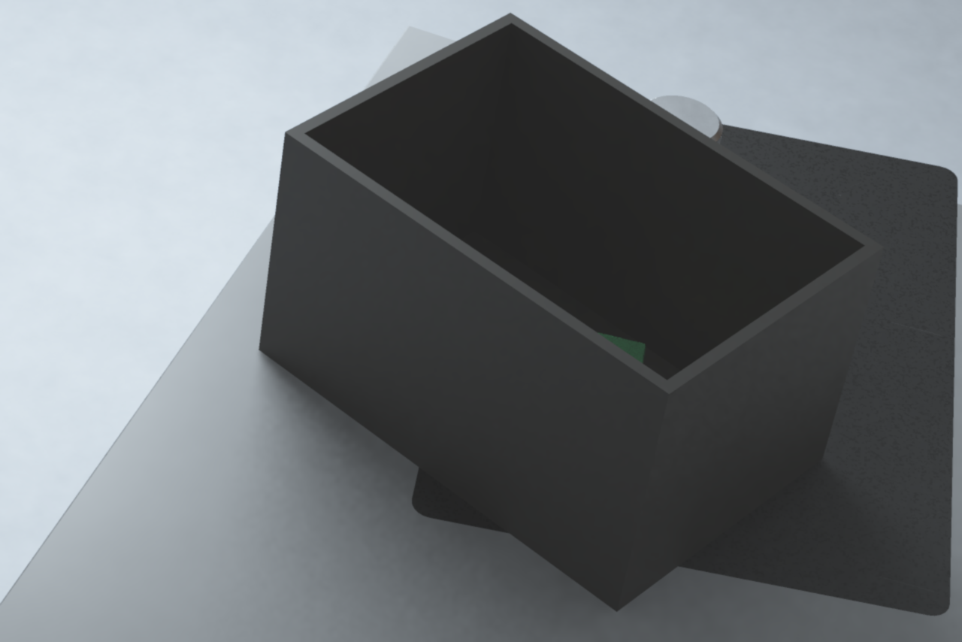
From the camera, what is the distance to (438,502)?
230.5cm

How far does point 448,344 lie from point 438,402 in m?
0.058

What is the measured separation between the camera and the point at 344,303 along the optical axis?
230.9 centimetres

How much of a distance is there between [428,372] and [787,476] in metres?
0.307

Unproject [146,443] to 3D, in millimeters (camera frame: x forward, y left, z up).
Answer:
(2310, 258, -95)

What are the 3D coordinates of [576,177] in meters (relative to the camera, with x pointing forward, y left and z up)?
(2.447, -0.078, 0.117)

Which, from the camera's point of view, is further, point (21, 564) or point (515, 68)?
point (21, 564)

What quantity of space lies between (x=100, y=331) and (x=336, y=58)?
621 mm

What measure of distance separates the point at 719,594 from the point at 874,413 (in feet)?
0.874

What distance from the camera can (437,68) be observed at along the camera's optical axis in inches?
93.31

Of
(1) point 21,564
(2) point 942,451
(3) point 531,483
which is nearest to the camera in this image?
(3) point 531,483

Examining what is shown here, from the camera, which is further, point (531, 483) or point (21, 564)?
point (21, 564)

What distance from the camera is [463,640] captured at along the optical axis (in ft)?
7.215

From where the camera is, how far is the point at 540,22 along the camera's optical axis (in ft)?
12.877

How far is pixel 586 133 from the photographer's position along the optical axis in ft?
7.929

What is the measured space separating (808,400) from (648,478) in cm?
21.3

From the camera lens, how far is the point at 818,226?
2.287m

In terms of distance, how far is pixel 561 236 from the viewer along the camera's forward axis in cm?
248.9

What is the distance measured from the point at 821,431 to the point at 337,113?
18.02 inches

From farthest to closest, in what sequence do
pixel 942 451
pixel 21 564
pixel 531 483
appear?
pixel 21 564, pixel 942 451, pixel 531 483

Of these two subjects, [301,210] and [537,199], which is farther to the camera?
[537,199]

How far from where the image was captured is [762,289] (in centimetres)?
235.6

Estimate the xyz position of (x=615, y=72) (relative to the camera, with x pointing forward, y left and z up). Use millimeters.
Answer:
(3862, -173, 319)
